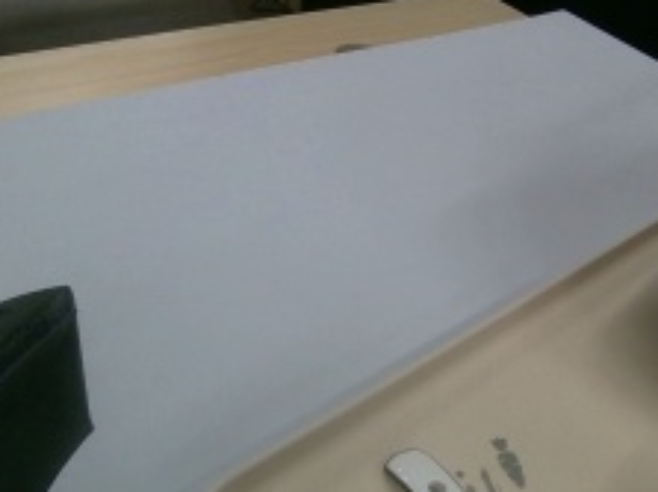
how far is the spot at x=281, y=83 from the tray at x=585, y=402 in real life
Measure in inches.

10.5

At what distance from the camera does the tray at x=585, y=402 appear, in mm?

265

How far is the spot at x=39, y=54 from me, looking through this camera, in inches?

16.9

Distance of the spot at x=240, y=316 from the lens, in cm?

26.8

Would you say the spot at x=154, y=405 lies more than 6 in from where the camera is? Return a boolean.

True

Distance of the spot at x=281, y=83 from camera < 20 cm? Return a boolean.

False

